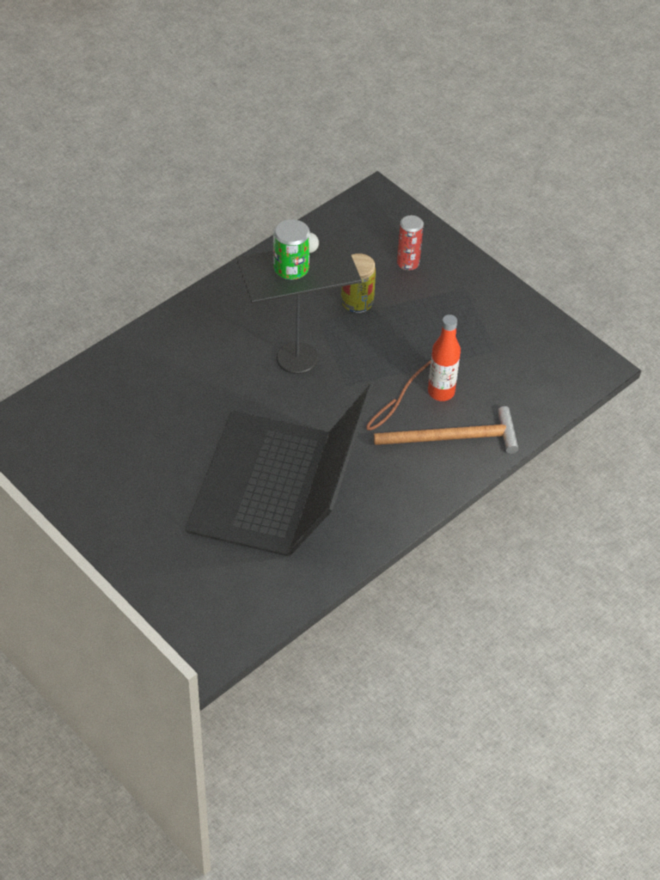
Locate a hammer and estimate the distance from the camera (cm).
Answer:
(457, 433), 357.1 cm

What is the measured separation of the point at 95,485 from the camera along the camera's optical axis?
348.8 centimetres

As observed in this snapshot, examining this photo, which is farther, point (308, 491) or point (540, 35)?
point (540, 35)

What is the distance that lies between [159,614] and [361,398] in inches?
23.90

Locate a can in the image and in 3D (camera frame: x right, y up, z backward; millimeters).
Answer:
[291, 249], at (-78, 391, -3399)

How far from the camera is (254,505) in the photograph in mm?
3450

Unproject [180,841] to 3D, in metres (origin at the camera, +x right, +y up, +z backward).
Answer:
(-0.335, -0.904, -3.726)

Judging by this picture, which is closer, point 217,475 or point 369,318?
point 217,475

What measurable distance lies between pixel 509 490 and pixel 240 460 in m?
1.126

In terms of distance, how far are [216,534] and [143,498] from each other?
0.609ft

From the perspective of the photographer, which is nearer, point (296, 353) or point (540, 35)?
point (296, 353)

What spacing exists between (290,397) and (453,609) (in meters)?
0.848

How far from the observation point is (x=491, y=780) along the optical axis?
3.894 m

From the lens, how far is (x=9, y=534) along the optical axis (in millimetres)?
3451

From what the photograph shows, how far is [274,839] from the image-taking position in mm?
3788

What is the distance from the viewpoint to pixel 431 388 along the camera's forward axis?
3641mm

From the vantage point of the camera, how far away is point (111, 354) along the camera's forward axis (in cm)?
371.5

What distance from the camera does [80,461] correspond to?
3526mm

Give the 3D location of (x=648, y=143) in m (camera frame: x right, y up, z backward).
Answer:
(1.018, 0.947, -5.297)
